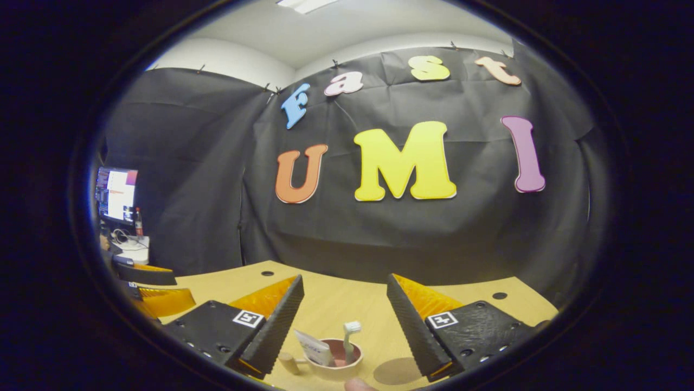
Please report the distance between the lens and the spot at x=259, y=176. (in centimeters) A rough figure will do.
94 cm, roughly.

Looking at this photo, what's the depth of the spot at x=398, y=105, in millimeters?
607 mm, roughly.

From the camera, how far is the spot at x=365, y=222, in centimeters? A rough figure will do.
Roughly 60 cm from the viewpoint.

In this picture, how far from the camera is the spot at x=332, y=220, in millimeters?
665 mm or so.

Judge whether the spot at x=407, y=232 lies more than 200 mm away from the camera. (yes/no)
Yes

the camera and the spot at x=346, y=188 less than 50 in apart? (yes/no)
Yes

